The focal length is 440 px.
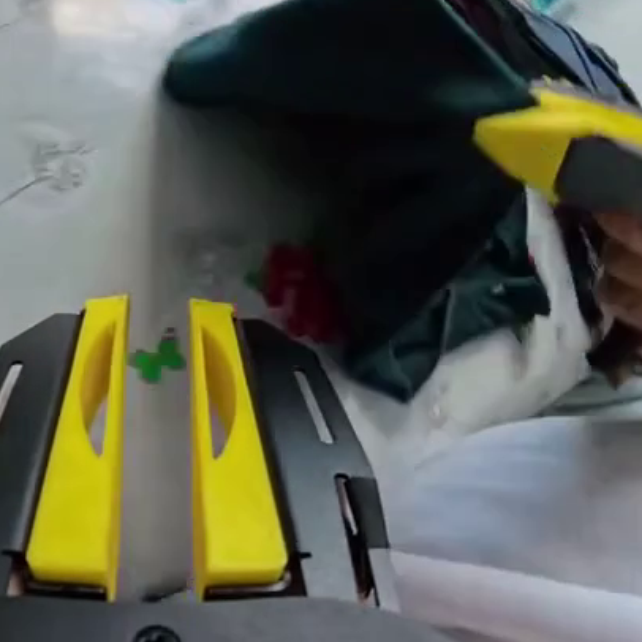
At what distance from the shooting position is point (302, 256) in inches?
16.60

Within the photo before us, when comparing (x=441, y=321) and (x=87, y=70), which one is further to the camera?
(x=441, y=321)

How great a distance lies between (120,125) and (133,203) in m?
0.073

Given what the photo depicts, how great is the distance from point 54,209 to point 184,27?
26.9cm

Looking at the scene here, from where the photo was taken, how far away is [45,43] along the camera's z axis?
0.284m

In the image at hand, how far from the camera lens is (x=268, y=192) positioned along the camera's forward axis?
16.21 inches

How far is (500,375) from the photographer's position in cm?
64.9

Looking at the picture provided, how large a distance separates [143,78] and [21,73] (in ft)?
0.369

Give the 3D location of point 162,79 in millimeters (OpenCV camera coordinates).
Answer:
(-134, -226, 358)

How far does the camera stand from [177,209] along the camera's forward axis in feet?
1.116

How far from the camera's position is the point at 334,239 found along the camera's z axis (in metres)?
0.432

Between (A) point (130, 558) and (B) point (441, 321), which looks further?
(B) point (441, 321)

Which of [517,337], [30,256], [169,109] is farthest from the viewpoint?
[517,337]

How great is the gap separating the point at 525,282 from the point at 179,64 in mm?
588

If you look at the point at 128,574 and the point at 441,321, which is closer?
the point at 128,574

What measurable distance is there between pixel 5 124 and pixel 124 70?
12.8 centimetres

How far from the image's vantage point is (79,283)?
27.3 cm

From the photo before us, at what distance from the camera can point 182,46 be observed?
1.209 feet

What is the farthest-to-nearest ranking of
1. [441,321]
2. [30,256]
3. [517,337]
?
[517,337], [441,321], [30,256]

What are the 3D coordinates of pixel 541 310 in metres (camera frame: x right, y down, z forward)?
(0.377, -0.014, 0.735)

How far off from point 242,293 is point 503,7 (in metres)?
1.134

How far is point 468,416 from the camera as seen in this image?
1.858 ft

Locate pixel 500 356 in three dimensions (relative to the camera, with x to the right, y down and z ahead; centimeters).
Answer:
(26.9, 5.2, 65.7)
